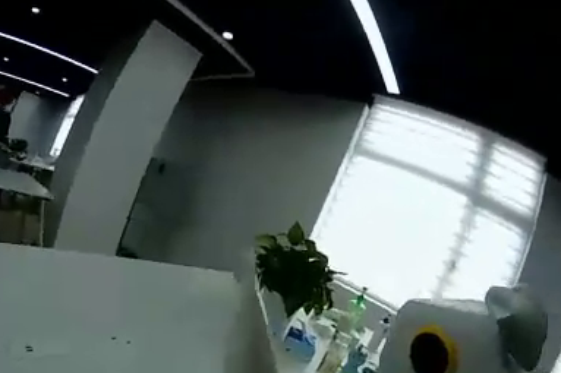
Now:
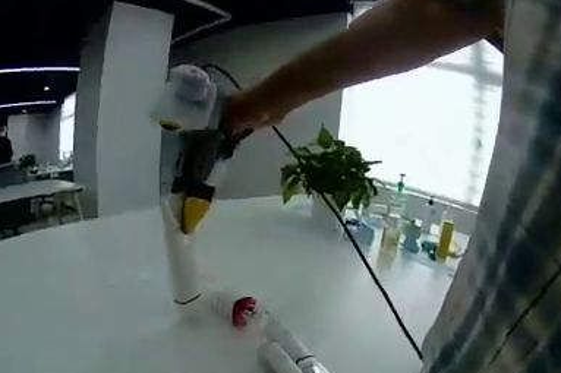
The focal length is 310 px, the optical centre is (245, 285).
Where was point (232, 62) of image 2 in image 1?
[240, 120]
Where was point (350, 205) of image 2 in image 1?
[302, 311]
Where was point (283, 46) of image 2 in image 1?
[293, 119]
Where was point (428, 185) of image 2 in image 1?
[390, 296]
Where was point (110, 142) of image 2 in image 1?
[95, 161]
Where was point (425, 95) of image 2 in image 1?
[414, 207]
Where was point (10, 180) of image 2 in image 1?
out of view
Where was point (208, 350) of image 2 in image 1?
out of view
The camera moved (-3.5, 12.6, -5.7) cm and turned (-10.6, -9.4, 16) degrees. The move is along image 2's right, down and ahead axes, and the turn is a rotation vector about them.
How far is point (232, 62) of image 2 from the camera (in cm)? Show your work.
Same point in image 1: (240, 120)
Lens distortion: too large to triangulate
Estimated depth ≈ 272.0 cm
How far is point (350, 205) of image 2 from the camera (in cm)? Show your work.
Same point in image 1: (302, 311)
Lens distortion: too large to triangulate
Estimated depth ≈ 117.3 cm
